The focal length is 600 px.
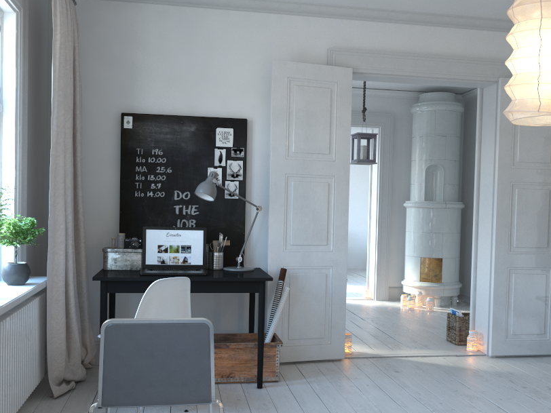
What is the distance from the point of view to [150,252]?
14.0 ft

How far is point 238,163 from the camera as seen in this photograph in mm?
4683

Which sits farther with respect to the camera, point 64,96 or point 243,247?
point 243,247

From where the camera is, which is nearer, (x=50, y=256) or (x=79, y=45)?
(x=50, y=256)

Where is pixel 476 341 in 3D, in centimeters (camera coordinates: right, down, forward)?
(175, 117, 517)

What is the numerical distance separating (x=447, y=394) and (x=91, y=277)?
272 centimetres

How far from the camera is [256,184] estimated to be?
476 cm

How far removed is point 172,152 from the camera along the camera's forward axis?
460cm

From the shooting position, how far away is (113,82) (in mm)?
4585

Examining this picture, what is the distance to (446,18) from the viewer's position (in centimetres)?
492

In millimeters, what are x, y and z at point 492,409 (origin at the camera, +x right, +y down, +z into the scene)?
(1364, 1272, 3718)

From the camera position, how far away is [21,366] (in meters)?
3.27

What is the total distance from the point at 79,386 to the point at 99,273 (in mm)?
766

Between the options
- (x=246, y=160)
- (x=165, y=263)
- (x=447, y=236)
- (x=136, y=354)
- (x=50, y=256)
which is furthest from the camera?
(x=447, y=236)

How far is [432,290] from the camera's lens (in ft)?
24.8

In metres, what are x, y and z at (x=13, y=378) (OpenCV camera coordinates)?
(-1.35, 0.89, 3.10)

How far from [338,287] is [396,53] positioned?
1.94 metres

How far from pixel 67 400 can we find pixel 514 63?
3145 mm

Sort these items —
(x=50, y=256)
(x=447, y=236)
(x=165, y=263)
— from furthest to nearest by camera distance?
(x=447, y=236) > (x=165, y=263) > (x=50, y=256)

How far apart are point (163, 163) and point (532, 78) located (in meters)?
2.97

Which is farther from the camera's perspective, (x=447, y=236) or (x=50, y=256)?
(x=447, y=236)

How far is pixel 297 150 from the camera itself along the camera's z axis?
4668 mm

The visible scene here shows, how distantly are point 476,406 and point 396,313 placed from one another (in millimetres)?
3305
